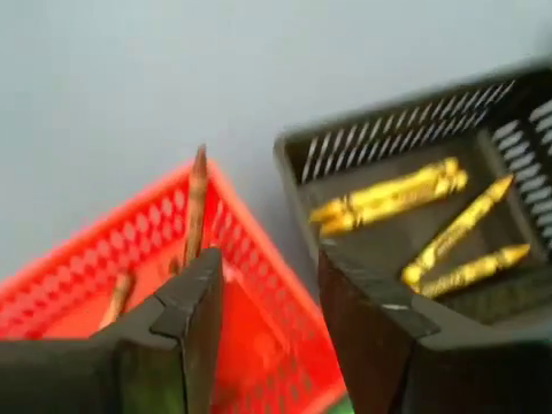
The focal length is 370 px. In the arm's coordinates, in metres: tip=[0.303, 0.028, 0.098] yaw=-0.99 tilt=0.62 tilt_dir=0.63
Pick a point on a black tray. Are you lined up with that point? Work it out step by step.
Black tray: at (546, 138)
Going straight down, the gripper lands at: (259, 282)
Gap right in the image ≈ 0.154 m
Gap up in the image ≈ 0.076 m
Image right, in the arm's axes = (cos(yaw), sin(yaw)) = (cos(-0.99), sin(-0.99)) = (0.549, -0.836)
Image up, in the arm's axes = (-sin(yaw), cos(yaw)) = (0.836, 0.549)
Move = gap right × image right + gap up × image up = 0.154 × (0.549, -0.836) + 0.076 × (0.836, 0.549) = (0.148, -0.087) m
Target = tip + move = (0.303, 0.028) + (0.148, -0.087) = (0.451, -0.059) m
Length of the move = √(0.148² + (-0.087)²) = 0.172 m
Lined up (within 0.02 m)? 0.172 ≥ 0.02, so no
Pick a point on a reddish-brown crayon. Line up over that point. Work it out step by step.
Reddish-brown crayon: at (198, 200)
Going straight down, the gripper lands at: (259, 282)
Gap right in the image ≈ -0.028 m
Gap up in the image ≈ 0.034 m
Image right, in the arm's axes = (cos(yaw), sin(yaw)) = (cos(-0.99), sin(-0.99)) = (0.549, -0.836)
Image up, in the arm's axes = (-sin(yaw), cos(yaw)) = (0.836, 0.549)
Move = gap right × image right + gap up × image up = -0.028 × (0.549, -0.836) + 0.034 × (0.836, 0.549) = (0.013, 0.042) m
Target = tip + move = (0.303, 0.028) + (0.013, 0.042) = (0.316, 0.070) m
Length of the move = √(0.013² + 0.042²) = 0.044 m
Already lined up (within 0.02 m)? 0.044 ≥ 0.02, so no
